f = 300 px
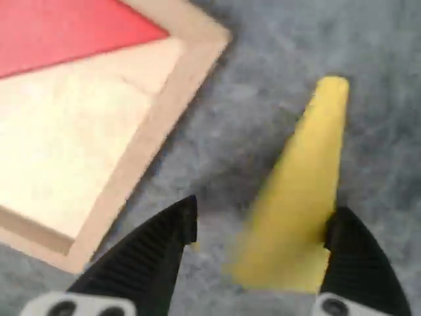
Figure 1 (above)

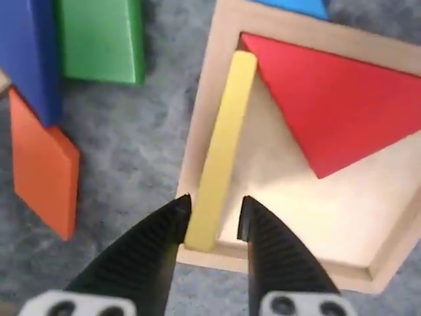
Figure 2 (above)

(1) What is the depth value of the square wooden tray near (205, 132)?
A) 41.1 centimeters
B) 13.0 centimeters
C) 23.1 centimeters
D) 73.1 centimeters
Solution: B) 13.0 centimeters
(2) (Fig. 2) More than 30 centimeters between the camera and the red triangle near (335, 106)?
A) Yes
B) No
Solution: B) No
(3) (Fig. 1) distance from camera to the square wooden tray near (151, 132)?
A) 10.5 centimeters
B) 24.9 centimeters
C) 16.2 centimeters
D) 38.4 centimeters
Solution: A) 10.5 centimeters
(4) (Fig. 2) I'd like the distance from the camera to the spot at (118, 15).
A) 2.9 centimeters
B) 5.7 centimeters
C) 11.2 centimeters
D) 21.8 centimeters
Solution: C) 11.2 centimeters
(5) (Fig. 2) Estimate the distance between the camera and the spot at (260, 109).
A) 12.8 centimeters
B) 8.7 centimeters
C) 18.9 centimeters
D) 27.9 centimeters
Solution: A) 12.8 centimeters
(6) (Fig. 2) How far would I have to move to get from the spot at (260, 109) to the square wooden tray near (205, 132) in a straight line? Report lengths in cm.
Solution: 2.5 centimeters
